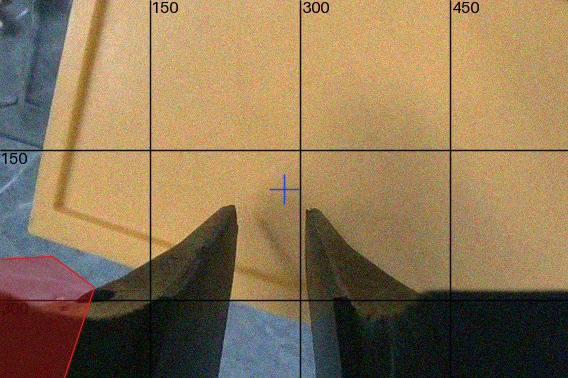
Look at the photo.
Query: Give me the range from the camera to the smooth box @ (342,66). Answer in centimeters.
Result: 15.0 cm
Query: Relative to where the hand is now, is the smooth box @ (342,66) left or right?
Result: right
